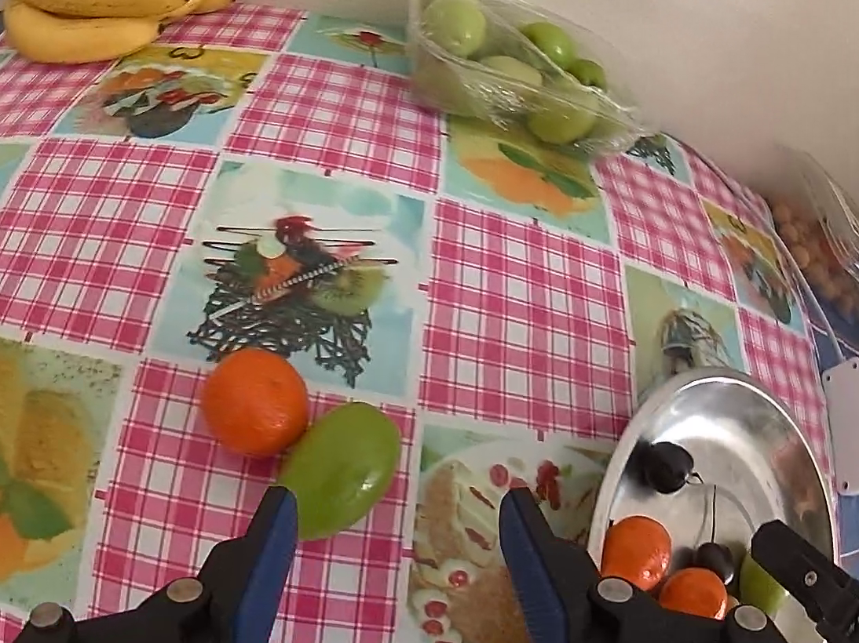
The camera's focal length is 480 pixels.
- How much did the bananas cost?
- I can't tell the price of the bananas from a photo.
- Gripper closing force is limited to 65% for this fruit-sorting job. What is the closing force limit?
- 65%
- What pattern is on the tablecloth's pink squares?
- The pink squares have a pink and white checked plaid pattern.
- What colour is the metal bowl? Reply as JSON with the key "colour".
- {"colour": "silver"}
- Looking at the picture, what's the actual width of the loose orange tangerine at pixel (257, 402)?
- 40 millimetres.
